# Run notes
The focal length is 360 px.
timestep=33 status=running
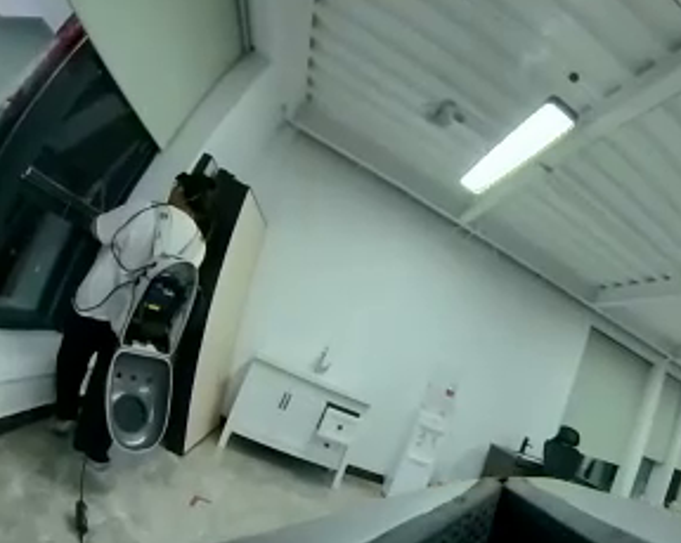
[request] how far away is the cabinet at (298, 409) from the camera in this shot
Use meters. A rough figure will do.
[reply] 2.9 metres
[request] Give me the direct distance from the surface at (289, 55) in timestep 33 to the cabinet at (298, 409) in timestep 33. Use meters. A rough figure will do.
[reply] 2.8 metres
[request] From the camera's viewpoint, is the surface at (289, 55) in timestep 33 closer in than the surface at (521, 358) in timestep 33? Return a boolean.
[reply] true
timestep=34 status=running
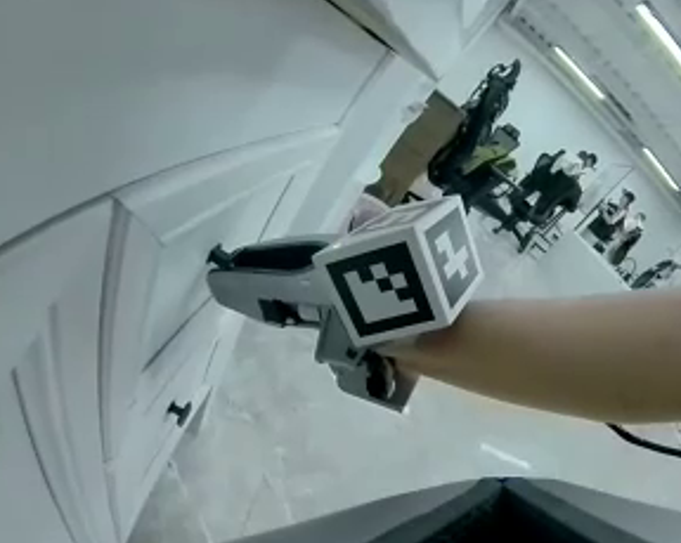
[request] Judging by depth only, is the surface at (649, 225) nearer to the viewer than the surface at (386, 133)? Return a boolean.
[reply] false
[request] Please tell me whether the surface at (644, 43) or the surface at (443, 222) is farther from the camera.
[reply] the surface at (644, 43)
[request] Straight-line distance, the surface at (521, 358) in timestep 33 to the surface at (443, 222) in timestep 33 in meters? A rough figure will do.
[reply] 1.8 metres
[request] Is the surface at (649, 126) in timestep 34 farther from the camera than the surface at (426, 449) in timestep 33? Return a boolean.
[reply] true
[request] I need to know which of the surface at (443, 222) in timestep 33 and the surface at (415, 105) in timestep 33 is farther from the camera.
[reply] the surface at (443, 222) in timestep 33
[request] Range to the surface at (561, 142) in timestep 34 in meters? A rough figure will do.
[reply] 4.7 metres
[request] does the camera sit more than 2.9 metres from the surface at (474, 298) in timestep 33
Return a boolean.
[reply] true
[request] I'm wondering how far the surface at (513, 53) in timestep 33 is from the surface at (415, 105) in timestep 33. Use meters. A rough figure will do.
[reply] 1.1 metres
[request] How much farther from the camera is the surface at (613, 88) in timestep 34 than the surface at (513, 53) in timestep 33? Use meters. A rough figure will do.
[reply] 2.2 metres
